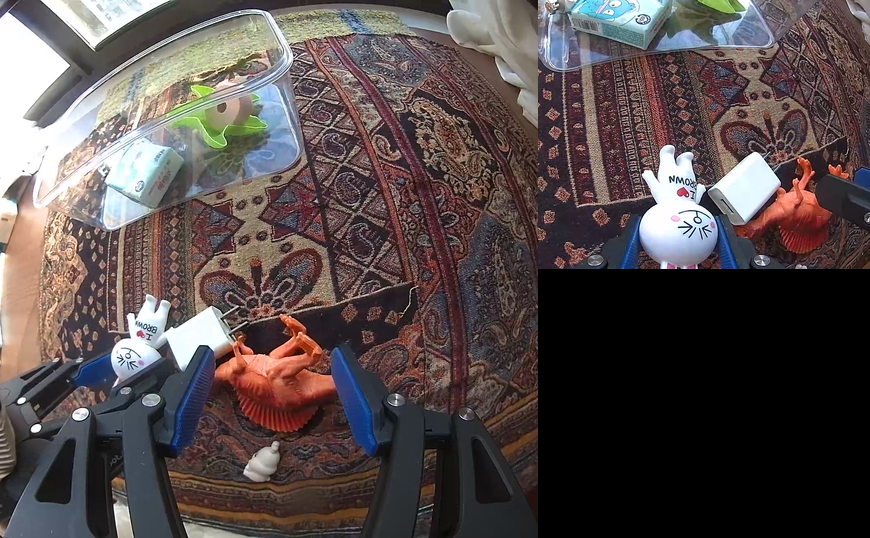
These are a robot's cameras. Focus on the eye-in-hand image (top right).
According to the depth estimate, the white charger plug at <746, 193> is 128 millimetres from the camera.
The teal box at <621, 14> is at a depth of 130 millimetres.
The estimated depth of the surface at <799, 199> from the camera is 140 millimetres.
